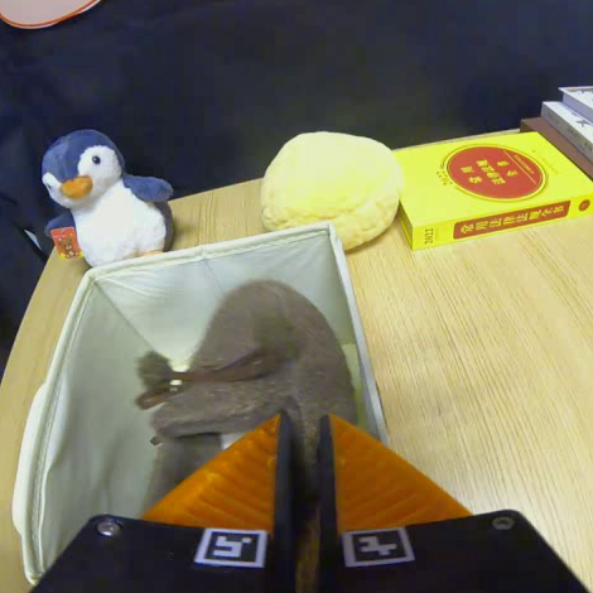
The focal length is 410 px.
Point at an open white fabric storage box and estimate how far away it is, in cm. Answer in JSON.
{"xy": [91, 389], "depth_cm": 23.4}
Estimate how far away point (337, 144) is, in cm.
44.6
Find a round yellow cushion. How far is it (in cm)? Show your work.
Location: (331, 184)
Endpoints: (266, 170), (399, 205)
Apparent size = √((399 − 266)² + (205 − 170)²) = 138 px
Actual size ≈ 15.3 cm
Depth = focal length × actual size / apparent size = 410 × 15.3 / 138 = 45.5 cm
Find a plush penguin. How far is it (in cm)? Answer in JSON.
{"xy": [106, 201], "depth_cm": 43.9}
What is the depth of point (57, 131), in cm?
64.6
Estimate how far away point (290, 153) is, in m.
0.453
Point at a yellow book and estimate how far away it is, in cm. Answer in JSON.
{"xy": [491, 186], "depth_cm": 47.1}
